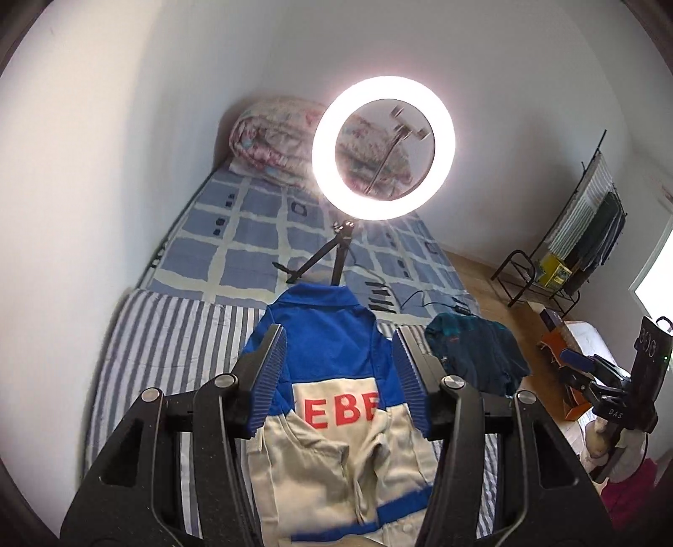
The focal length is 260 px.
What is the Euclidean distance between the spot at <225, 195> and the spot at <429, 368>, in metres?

About 0.871 metres apart.

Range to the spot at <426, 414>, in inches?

Around 2.6 inches.

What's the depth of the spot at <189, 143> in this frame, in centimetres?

Close to 53.2 centimetres.

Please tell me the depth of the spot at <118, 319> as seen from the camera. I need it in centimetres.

Depth: 32.9 centimetres.

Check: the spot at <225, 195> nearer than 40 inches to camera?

Yes

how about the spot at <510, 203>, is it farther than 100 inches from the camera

No

